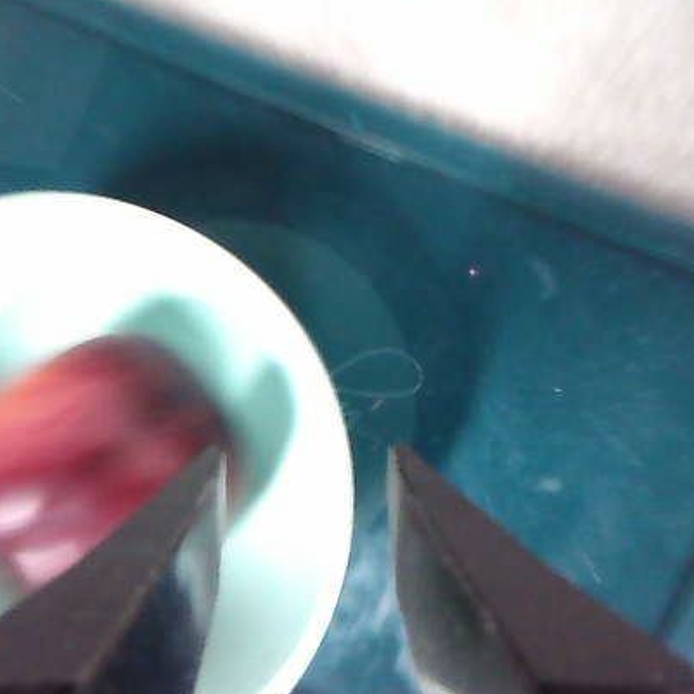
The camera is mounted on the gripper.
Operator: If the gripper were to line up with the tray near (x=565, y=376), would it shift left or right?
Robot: right
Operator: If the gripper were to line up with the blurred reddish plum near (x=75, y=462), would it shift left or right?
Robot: left
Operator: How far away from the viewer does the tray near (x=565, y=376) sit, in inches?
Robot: 7.5
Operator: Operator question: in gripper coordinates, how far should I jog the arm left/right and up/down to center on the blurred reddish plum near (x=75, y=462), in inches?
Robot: 1.9 left, 0.9 down
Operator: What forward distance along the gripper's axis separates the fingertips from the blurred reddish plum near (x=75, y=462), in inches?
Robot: 1.5
